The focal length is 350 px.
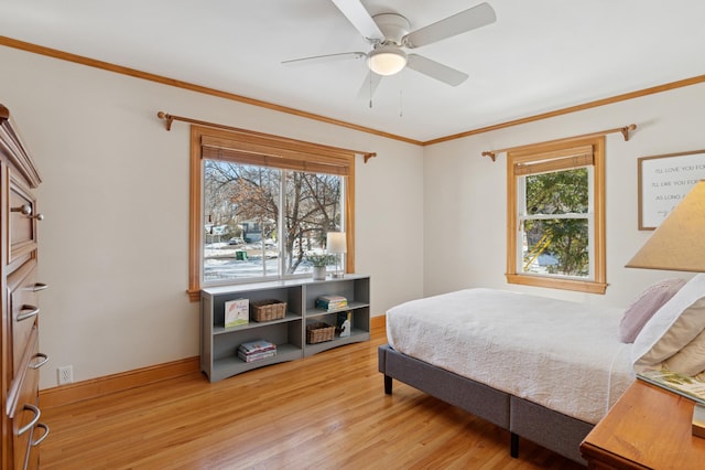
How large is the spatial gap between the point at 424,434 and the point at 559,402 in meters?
0.84

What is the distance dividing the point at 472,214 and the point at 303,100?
245 cm

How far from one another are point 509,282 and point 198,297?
3.30m

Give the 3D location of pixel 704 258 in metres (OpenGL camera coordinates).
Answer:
(0.91, -0.06, -0.92)

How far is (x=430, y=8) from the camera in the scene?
199 cm

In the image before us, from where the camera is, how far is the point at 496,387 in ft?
6.62

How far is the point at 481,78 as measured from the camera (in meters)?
2.93

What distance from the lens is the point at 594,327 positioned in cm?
217

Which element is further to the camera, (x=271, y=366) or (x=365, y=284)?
(x=365, y=284)

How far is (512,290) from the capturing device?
4.05m

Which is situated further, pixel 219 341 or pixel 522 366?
pixel 219 341

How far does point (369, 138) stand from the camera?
443cm

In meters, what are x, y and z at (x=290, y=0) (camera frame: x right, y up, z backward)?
(-0.34, 1.28, -1.94)

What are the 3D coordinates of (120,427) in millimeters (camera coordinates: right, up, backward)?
(-1490, -1236, -2277)

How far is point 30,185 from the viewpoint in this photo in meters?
1.60

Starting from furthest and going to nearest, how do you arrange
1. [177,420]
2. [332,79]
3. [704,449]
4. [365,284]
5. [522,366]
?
[365,284], [332,79], [177,420], [522,366], [704,449]

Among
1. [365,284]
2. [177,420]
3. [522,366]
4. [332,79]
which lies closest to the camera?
[522,366]

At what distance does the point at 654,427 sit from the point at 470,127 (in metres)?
3.84

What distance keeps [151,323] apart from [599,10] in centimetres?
378

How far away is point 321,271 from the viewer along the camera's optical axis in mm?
3727

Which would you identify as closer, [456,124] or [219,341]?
[219,341]

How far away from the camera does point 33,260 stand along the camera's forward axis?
164 cm

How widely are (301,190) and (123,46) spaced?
1969mm
